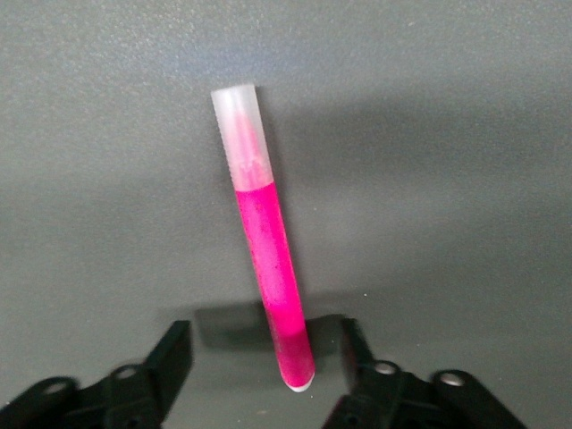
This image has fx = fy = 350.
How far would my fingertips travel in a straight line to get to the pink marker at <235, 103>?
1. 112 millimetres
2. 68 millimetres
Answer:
1
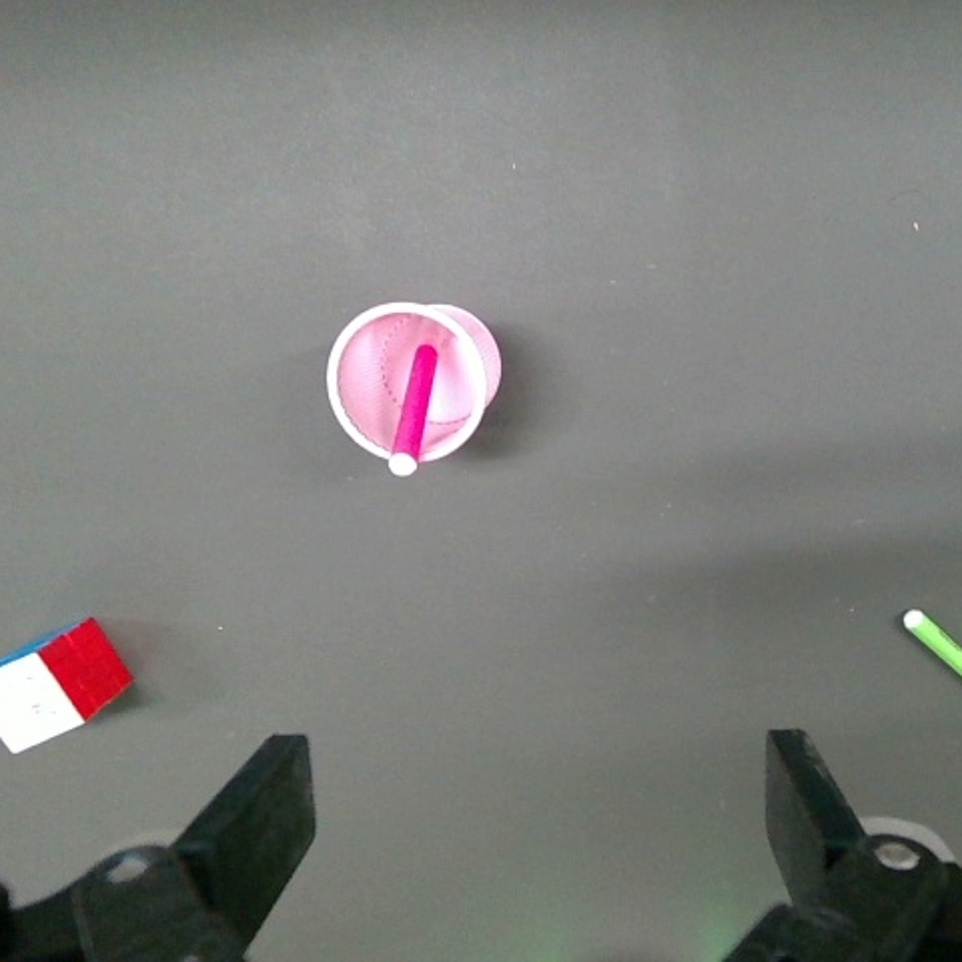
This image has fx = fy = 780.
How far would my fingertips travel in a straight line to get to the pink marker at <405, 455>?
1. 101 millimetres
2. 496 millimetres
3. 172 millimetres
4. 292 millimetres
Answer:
4
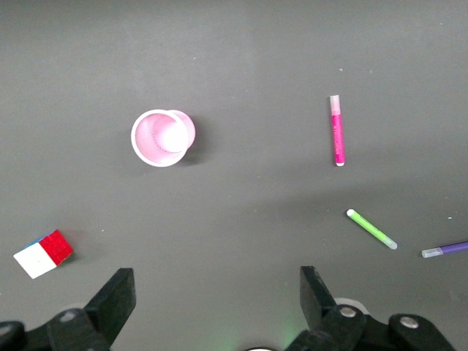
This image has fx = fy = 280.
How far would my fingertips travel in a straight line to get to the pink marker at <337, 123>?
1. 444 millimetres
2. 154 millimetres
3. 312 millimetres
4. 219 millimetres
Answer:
1
